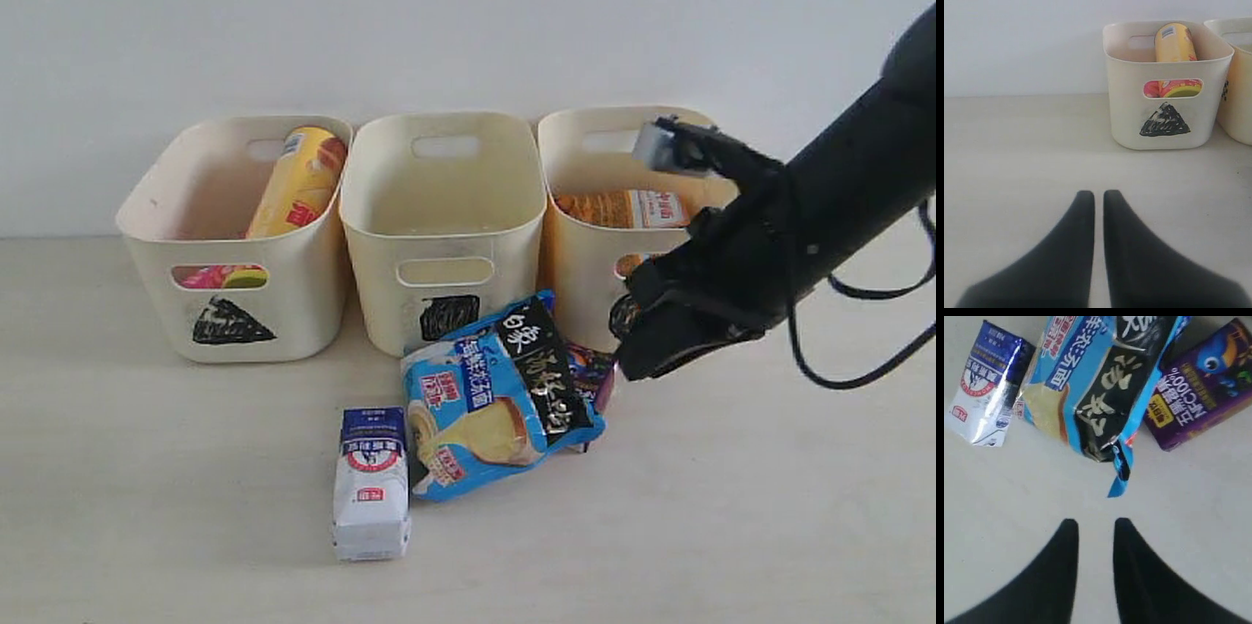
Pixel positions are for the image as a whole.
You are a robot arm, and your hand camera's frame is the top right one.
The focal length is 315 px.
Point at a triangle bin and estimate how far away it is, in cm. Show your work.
Pixel: (1127, 95)
Edge pixels: (1108, 87), (1224, 83)
Size in pixels = sqrt((1224 - 1108)^2 + (87 - 83)^2) = 116 px
Physical size: about 15.9 cm
Distance from the camera = focal length * physical size / size in pixels = 315 * 15.9 / 116 = 43.2 cm
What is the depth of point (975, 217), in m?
0.390
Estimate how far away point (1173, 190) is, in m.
0.418
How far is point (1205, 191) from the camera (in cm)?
41.5
